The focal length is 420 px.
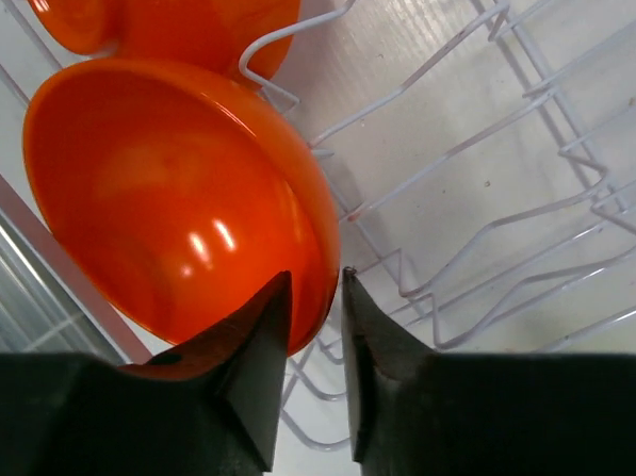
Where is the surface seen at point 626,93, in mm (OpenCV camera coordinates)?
(150, -70, 195)

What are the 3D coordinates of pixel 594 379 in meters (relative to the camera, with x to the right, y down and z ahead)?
(0.022, 0.011, 0.032)

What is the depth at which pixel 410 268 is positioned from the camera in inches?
9.69

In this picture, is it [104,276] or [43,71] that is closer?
[104,276]

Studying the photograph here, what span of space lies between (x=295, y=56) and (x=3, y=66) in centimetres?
18.6

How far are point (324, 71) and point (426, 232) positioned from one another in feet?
0.34

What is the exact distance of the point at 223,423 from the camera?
65 millimetres

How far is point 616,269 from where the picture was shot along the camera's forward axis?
222 millimetres

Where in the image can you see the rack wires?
(492, 191)

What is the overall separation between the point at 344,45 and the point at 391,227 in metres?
0.10

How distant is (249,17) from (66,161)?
0.08m

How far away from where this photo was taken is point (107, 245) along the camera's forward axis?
0.17 m

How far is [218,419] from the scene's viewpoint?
0.06m

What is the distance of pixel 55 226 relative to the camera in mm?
157

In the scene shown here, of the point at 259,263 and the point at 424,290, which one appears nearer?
the point at 259,263

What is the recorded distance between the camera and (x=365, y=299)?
0.11m

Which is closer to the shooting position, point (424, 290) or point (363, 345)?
point (363, 345)

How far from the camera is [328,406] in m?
0.29
